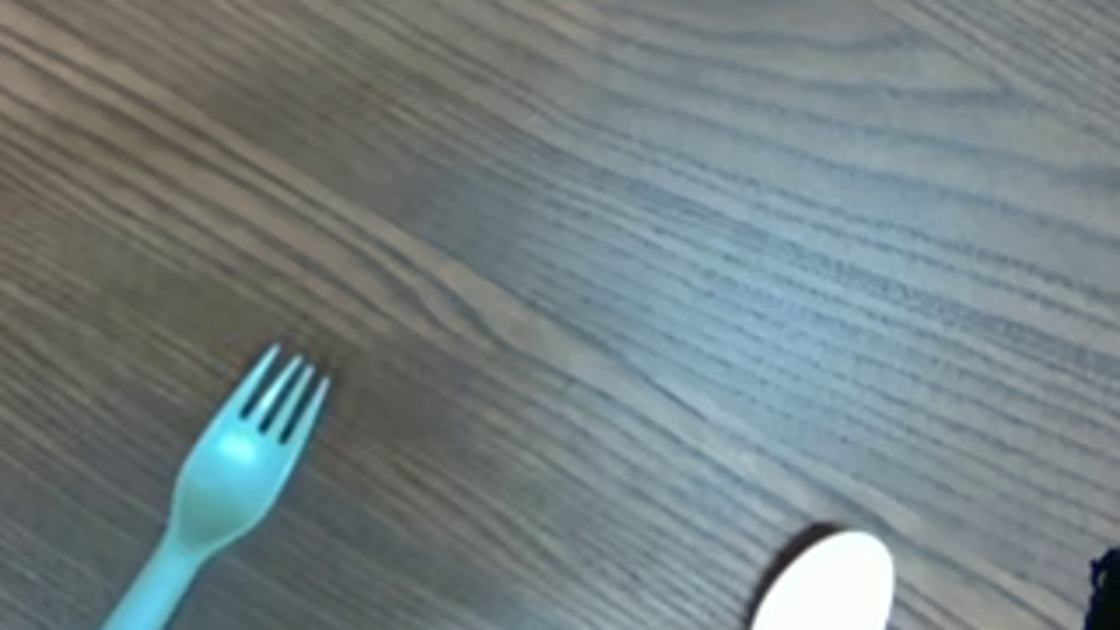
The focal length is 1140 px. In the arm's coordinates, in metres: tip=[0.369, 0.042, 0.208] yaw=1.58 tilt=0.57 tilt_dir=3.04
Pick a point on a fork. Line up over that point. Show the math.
Fork: at (246, 453)
Spot straight below the gripper: (470, 394)
Error right in the image ≈ -0.058 m
Error up in the image ≈ -0.015 m
Image right, in the arm's axes = (cos(yaw), sin(yaw)) = (cos(1.58), sin(1.58)) = (-0.009, 1.000)
Image up, in the arm's axes = (-sin(yaw), cos(yaw)) = (-1.000, -0.009)
Move = error right × image right + error up × image up = -0.058 × (-0.009, 1.000) + (-0.015) × (-1.000, -0.009) = (0.016, -0.058) m
Target = tip + move = (0.369, 0.042) + (0.016, -0.058) = (0.385, -0.016) m
Distance to move = √(0.016² + (-0.058)²) = 0.060 m
Already lined up (within 0.02 m)? 0.060 ≥ 0.02, so no
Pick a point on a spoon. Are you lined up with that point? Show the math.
Spoon: at (824, 614)
Spot straight below the gripper: (470, 394)
Error right in the image ≈ 0.095 m
Error up in the image ≈ -0.058 m
Image right, in the arm's axes = (cos(yaw), sin(yaw)) = (cos(1.58), sin(1.58)) = (-0.009, 1.000)
Image up, in the arm's axes = (-sin(yaw), cos(yaw)) = (-1.000, -0.009)
Move = error right × image right + error up × image up = 0.095 × (-0.009, 1.000) + (-0.058) × (-1.000, -0.009) = (0.057, 0.096) m
Target = tip + move = (0.369, 0.042) + (0.057, 0.096) = (0.426, 0.138) m
Distance to move = √(0.057² + 0.096²) = 0.112 m
Lined up (within 0.02 m)? 0.112 ≥ 0.02, so no
